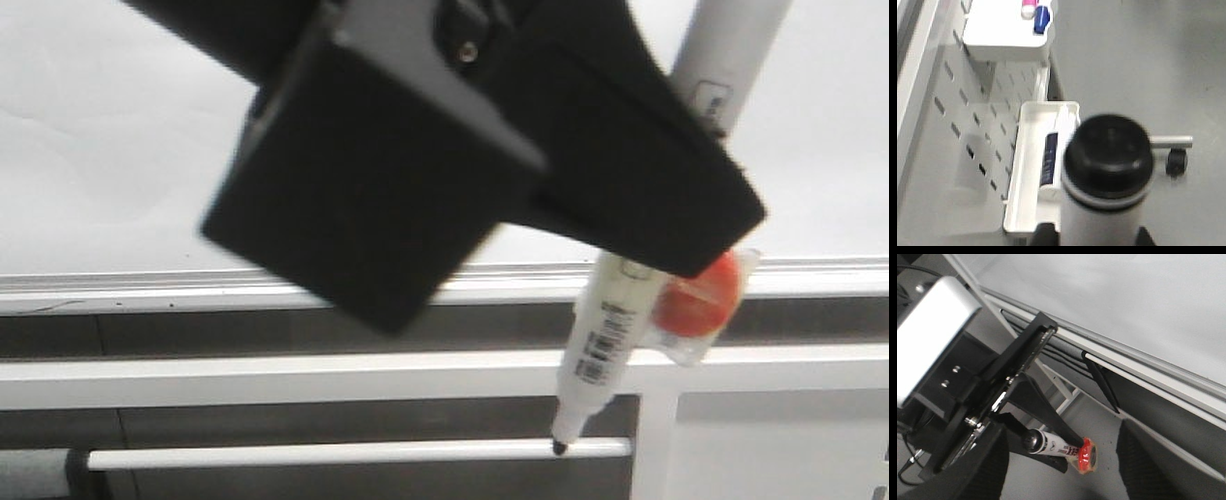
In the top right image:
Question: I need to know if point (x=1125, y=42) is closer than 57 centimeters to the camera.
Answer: No

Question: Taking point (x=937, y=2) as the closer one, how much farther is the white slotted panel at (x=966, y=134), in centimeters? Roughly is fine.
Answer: Roughly 8 centimeters

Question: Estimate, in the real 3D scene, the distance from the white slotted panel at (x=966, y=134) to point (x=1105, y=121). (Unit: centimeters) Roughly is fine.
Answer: Roughly 41 centimeters

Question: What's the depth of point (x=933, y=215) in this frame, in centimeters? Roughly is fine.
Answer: Roughly 40 centimeters

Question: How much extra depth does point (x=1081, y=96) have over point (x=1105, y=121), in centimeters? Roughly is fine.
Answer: Roughly 116 centimeters

